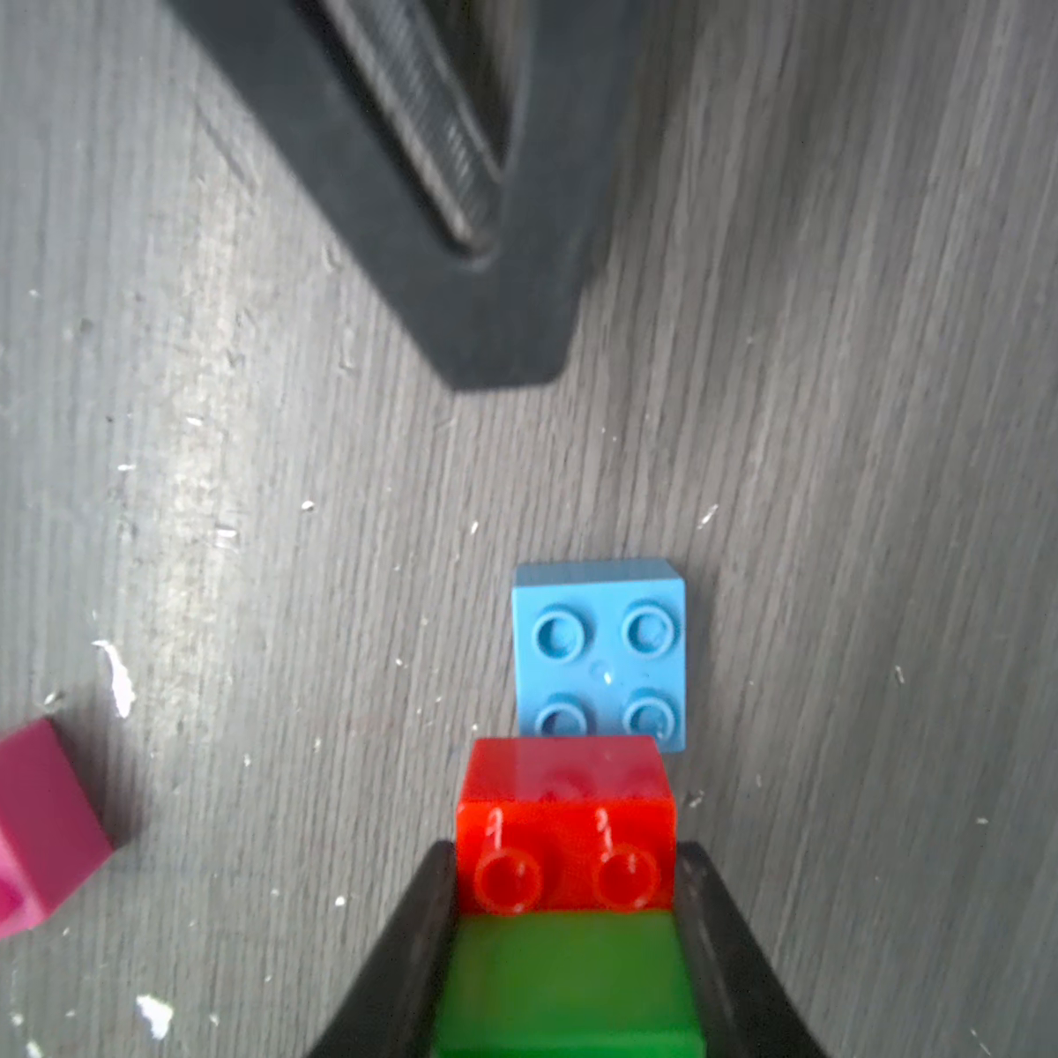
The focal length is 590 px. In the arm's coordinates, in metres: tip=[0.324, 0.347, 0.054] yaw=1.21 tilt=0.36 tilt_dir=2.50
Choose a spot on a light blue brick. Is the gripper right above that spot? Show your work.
Light blue brick: at (599, 649)
Where the gripper would land: (592, 870)
Error right in the picture ~ 0.003 m
Error up in the picture ~ 0.030 m
Picture right, in the arm's axes = (cos(yaw), sin(yaw)) = (cos(1.21), sin(1.21)) = (0.353, 0.936)
Picture up, in the arm's axes = (-sin(yaw), cos(yaw)) = (-0.936, 0.353)
Move = error right * picture right + error up * picture up = 0.003 * (0.353, 0.936) + 0.030 * (-0.936, 0.353) = (-0.027, 0.013) m
Goal = tip + move = (0.324, 0.347) + (-0.027, 0.013) = (0.297, 0.360) m
Length of the move = sqrt((-0.027)**2 + 0.013**2) = 0.030 m
Lined up (within 0.02 m)? 0.030 >= 0.02, so no
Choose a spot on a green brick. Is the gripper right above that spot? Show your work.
Green brick: at (568, 981)
Where the gripper would land: (592, 870)
Error right in the picture ~ -0.005 m
Error up in the picture ~ 0.001 m
Picture right, in the arm's axes = (cos(yaw), sin(yaw)) = (cos(1.21), sin(1.21)) = (0.353, 0.936)
Picture up, in the arm's axes = (-sin(yaw), cos(yaw)) = (-0.936, 0.353)
Move = error right * picture right + error up * picture up = -0.005 * (0.353, 0.936) + 0.001 * (-0.936, 0.353) = (-0.003, -0.004) m
Goal = tip + move = (0.324, 0.347) + (-0.003, -0.004) = (0.321, 0.343) m
Length of the move = sqrt((-0.003)**2 + (-0.004)**2) = 0.005 m
Lined up (within 0.02 m)? 0.005 < 0.02, so yes
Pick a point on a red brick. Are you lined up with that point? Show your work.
Red brick: at (565, 778)
Where the gripper would land: (592, 870)
Error right in the picture ~ -0.004 m
Error up in the picture ~ 0.018 m
Picture right, in the arm's axes = (cos(yaw), sin(yaw)) = (cos(1.21), sin(1.21)) = (0.353, 0.936)
Picture up, in the arm's axes = (-sin(yaw), cos(yaw)) = (-0.936, 0.353)
Move = error right * picture right + error up * picture up = -0.004 * (0.353, 0.936) + 0.018 * (-0.936, 0.353) = (-0.018, 0.003) m
Goal = tip + move = (0.324, 0.347) + (-0.018, 0.003) = (0.306, 0.350) m
Length of the move = sqrt((-0.018)**2 + 0.003**2) = 0.018 m
Lined up (within 0.02 m)? 0.018 < 0.02, so yes
